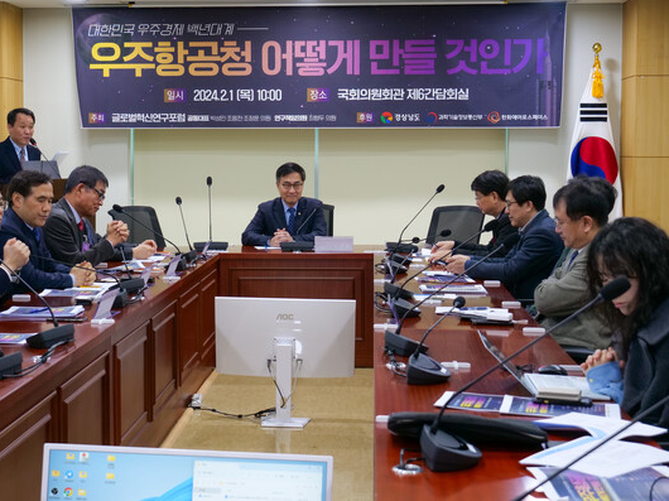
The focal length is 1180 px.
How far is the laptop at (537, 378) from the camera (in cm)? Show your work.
Opposite edges: (478, 332), (609, 399)
Physical span parallel to the image plane ~ 38.6 cm
Apparent span = sqrt((609 - 478)**2 + (399 - 332)**2) = 147 px
Depth = focal length * physical span / apparent span = 1180 * 38.6 / 147 = 309.9 cm
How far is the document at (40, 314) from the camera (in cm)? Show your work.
Opposite edges: (0, 314), (84, 313)
Physical span parallel to the image plane ~ 33.3 cm
Apparent span = sqrt((84 - 0)**2 + (314 - 313)**2) = 84 px
Depth = focal length * physical span / apparent span = 1180 * 33.3 / 84 = 467.8 cm
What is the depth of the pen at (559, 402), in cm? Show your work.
Opposite edges: (532, 401), (592, 404)
Physical span parallel to the image plane ~ 14.6 cm
Apparent span = sqrt((592 - 532)**2 + (404 - 401)**2) = 60 px
Depth = focal length * physical span / apparent span = 1180 * 14.6 / 60 = 287.1 cm
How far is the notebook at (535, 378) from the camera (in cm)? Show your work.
Opposite edges: (478, 332), (609, 399)
Physical span parallel to the image plane ~ 38.6 cm
Apparent span = sqrt((609 - 478)**2 + (399 - 332)**2) = 147 px
Depth = focal length * physical span / apparent span = 1180 * 38.6 / 147 = 309.9 cm
